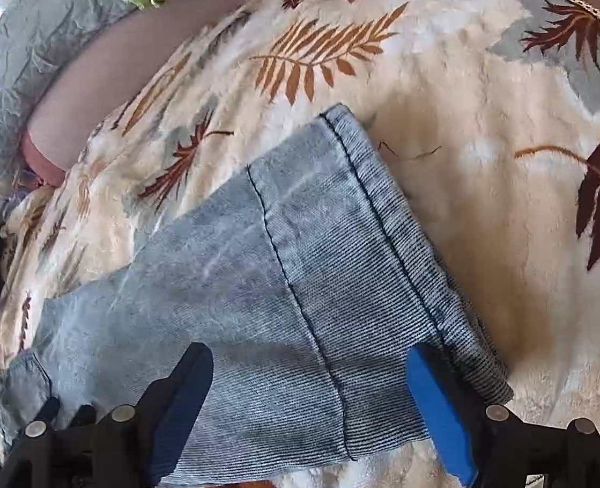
the spot at (149, 380) distance to camera (mm) = 167
Distance (the pants at (301, 288), the blanket at (516, 149)) (mm) = 120
line length the spot at (227, 430) to the spot at (143, 21) (mm) = 667
the blanket at (516, 149) z-depth (mm) = 126
the pants at (301, 288) distance from viewpoint (mm) = 141
